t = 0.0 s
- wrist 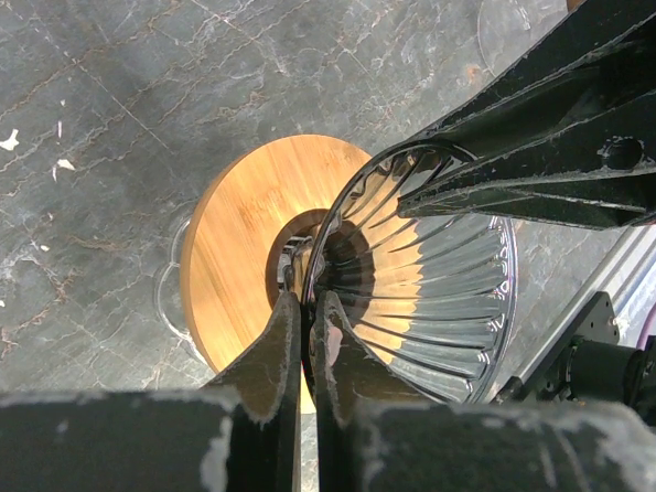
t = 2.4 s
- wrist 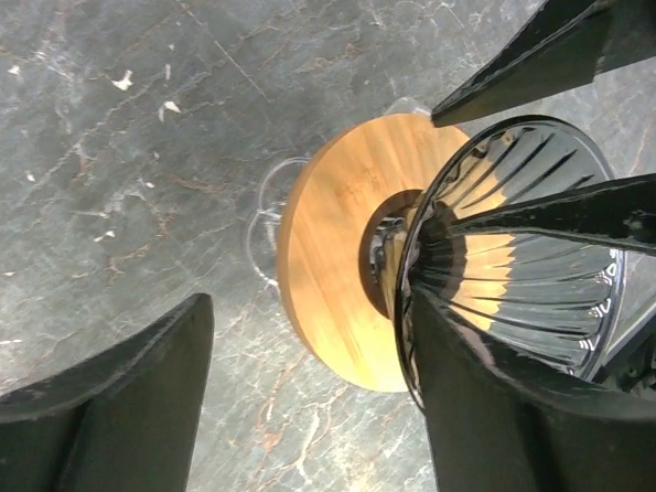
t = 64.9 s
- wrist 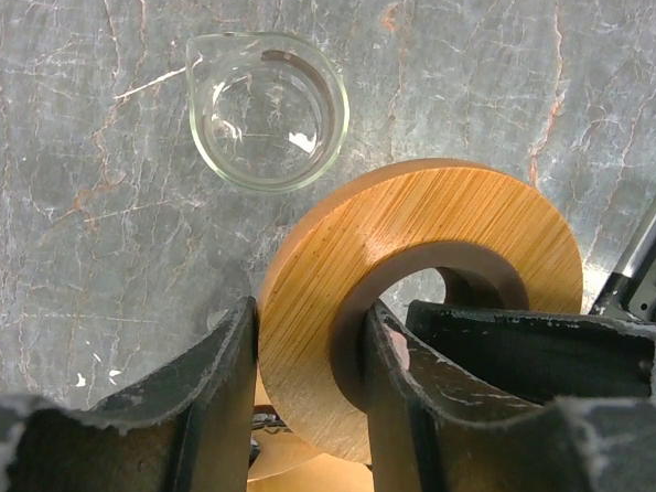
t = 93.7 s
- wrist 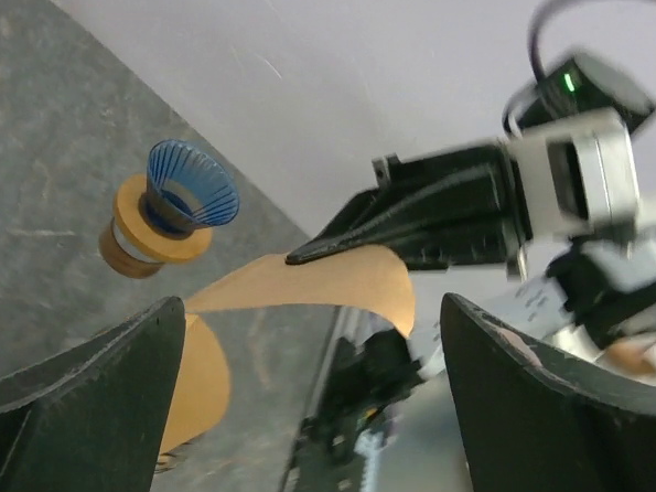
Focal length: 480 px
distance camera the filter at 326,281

0.239m

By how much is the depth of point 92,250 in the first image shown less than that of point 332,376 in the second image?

0.064m

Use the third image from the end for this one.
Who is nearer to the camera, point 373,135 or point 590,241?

point 590,241

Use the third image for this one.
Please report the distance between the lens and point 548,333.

0.124m

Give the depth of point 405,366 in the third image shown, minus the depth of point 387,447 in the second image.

-0.240m

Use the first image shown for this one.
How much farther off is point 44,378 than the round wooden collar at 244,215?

0.042m

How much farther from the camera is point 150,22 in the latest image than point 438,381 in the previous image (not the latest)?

0.702m

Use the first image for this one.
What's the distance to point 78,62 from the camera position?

0.235m

